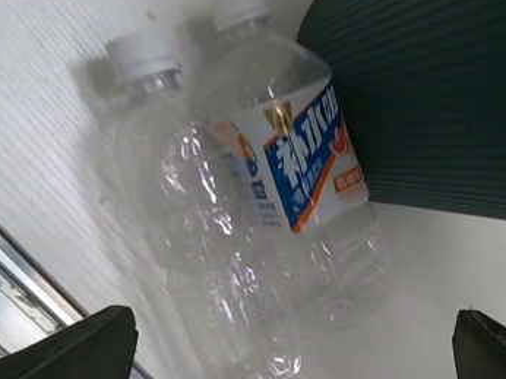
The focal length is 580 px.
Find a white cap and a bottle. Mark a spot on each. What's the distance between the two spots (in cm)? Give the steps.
White cap: at (240, 5), depth ≈ 30.1 cm
Bottle: at (182, 192), depth ≈ 28.0 cm
Gap across the image ≈ 10.4 cm
Depth gap = 30.1 - 28.0 = 2.1 cm
Total distance = √(gap across the image² + depth gap²) = √(10.4² + 2.1²) = 10.6 cm
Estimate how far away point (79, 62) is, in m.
0.294
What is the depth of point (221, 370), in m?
0.315
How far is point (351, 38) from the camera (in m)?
0.319
